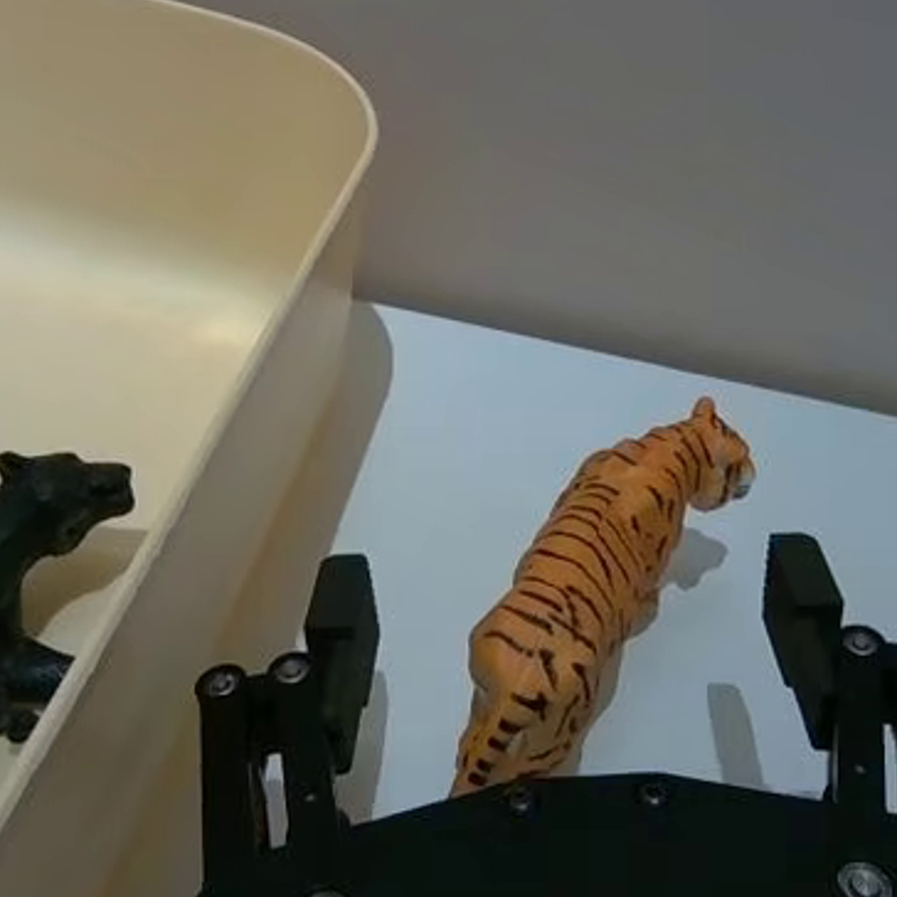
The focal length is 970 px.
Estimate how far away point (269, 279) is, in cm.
26.6
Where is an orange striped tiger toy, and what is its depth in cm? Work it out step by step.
Position in the image: (585, 585)
Edges: (523, 558), (629, 629)
Size in pixels = √((629 - 523)² + (629 - 558)²) = 128 px
Actual size ≈ 2.4 cm
Distance from the camera = focal length · actual size / size in pixels = 970 · 2.4 / 128 = 18.2 cm
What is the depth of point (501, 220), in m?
0.28
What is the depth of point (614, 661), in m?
0.22
